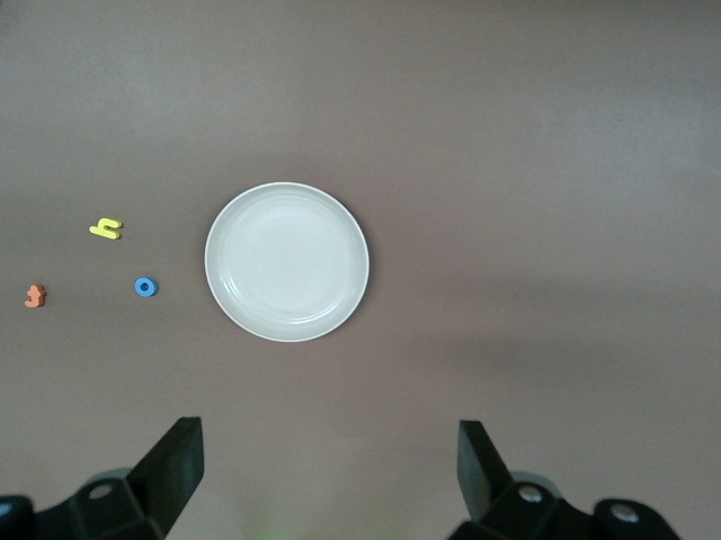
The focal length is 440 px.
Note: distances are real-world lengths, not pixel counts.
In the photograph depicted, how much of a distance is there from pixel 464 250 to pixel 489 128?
0.488 ft

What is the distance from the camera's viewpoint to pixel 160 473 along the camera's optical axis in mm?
118

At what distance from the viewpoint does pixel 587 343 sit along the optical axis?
0.576 m

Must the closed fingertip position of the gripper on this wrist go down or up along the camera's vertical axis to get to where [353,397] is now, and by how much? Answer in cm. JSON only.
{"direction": "down", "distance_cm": 11.3}

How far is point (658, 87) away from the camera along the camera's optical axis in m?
0.506

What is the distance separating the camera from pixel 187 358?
0.586 m

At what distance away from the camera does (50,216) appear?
0.544 m

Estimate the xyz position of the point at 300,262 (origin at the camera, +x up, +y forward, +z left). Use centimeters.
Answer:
(1.1, 55.1, 8.0)

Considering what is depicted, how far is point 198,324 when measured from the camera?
1.887ft

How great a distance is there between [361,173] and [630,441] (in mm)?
526

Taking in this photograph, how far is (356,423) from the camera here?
605 mm

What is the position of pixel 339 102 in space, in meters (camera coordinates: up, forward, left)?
(0.199, 0.512, 0.028)

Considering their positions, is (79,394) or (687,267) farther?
(79,394)

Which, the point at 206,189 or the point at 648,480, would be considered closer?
the point at 206,189

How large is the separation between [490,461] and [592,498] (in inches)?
25.49

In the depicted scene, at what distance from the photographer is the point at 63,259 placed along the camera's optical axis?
55.7 centimetres

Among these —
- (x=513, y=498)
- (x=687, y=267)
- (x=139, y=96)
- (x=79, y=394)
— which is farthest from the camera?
(x=79, y=394)

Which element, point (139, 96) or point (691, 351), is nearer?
point (139, 96)

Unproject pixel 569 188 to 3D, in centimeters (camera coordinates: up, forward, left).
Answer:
(10.2, 53.2, -25.3)

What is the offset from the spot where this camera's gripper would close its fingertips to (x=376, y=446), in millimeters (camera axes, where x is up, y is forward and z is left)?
(-186, 448, -30)

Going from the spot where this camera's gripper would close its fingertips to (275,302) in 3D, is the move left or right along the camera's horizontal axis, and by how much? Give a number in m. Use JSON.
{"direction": "left", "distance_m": 0.102}

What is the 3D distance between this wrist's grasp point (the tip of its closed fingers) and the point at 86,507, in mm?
83

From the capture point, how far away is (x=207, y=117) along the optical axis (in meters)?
0.517

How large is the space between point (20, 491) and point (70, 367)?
0.717 feet

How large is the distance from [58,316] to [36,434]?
186 millimetres

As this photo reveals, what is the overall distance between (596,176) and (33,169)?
69.1 cm

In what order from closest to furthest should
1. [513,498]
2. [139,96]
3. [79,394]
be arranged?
[513,498] < [139,96] < [79,394]
